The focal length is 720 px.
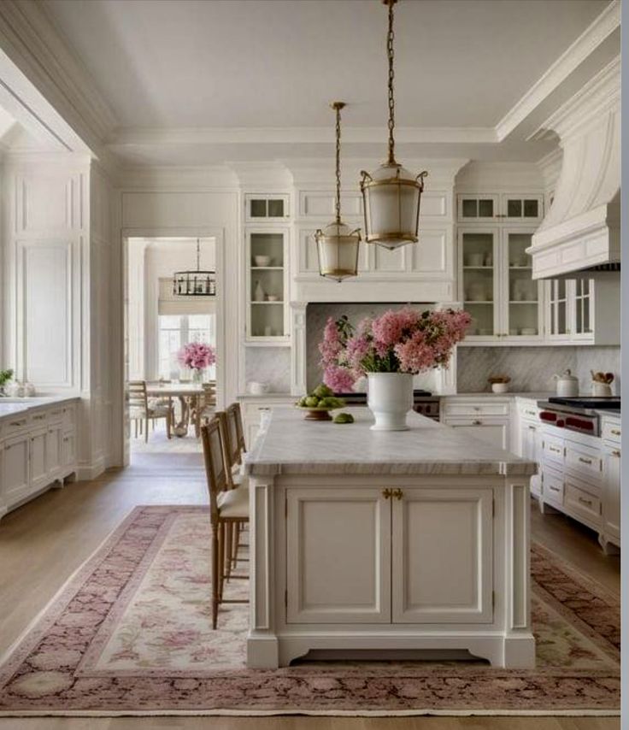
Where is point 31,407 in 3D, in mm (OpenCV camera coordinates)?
(-2174, 325, 5512)

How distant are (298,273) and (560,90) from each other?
2789 mm

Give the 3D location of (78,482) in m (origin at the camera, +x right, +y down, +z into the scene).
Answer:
(-2.20, 1.09, 6.69)

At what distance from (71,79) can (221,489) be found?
341cm

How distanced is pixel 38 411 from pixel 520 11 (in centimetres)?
447

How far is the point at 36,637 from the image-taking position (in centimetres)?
312

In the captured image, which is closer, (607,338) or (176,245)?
(607,338)

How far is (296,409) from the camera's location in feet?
16.5

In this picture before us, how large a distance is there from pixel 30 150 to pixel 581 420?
5.26 metres

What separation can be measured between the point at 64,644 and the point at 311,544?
1171 millimetres

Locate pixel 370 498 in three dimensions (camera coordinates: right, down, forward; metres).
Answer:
(0.22, 0.52, 2.81)

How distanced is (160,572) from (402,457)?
1.93m

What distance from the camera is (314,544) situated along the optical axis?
282 cm

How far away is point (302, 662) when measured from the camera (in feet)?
9.36

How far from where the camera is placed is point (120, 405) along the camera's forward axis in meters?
7.44

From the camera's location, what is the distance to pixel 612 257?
14.9ft

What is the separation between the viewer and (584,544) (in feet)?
15.5

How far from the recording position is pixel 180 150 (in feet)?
22.0

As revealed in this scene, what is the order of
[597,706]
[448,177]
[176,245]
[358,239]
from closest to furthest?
[597,706] < [358,239] < [448,177] < [176,245]

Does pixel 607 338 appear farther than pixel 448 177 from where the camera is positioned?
No

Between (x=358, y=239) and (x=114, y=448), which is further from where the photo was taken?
(x=114, y=448)

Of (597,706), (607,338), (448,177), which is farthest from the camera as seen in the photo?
(448,177)

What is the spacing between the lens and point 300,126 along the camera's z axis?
6.41 metres
